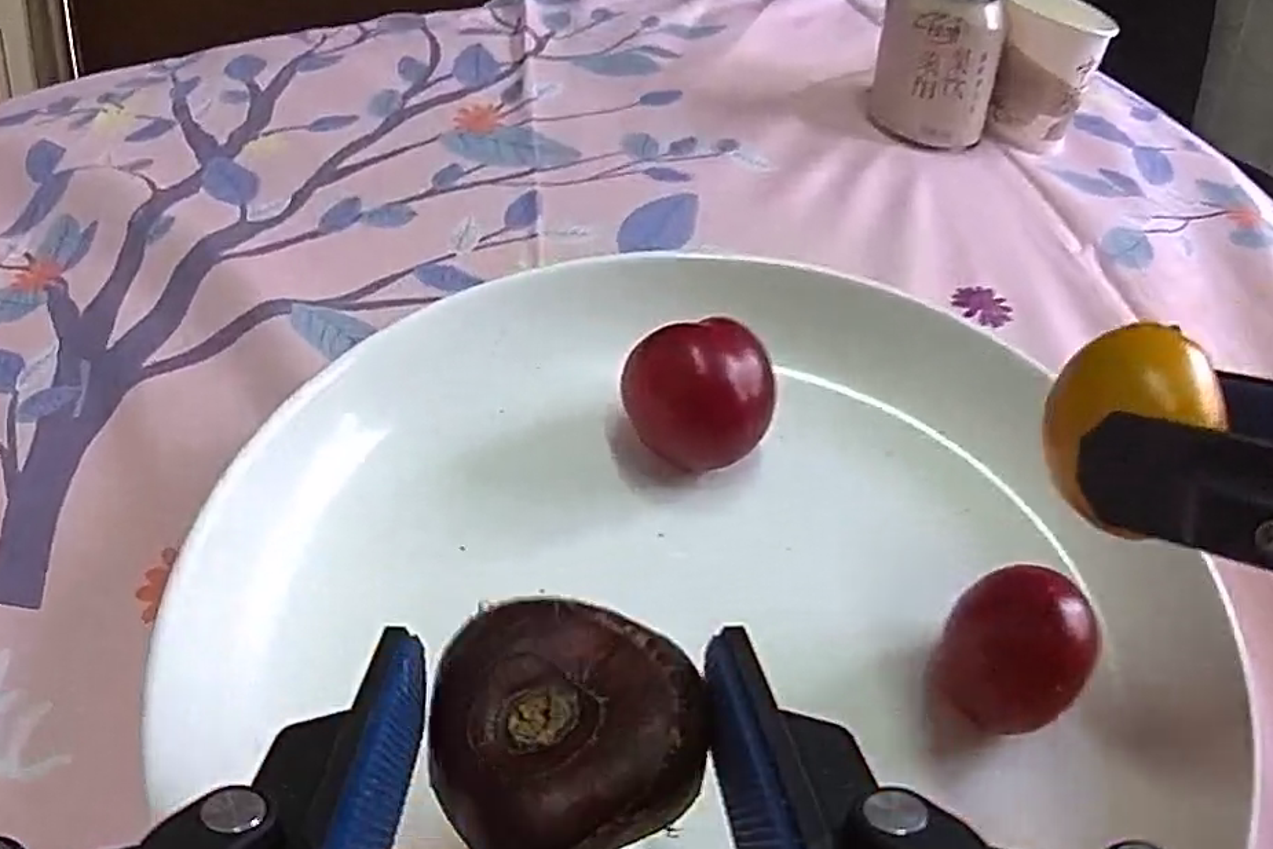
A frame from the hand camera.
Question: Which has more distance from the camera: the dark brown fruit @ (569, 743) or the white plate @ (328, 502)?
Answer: The white plate

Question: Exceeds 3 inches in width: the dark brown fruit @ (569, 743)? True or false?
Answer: False

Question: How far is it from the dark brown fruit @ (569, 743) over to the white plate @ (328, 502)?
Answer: 117 millimetres

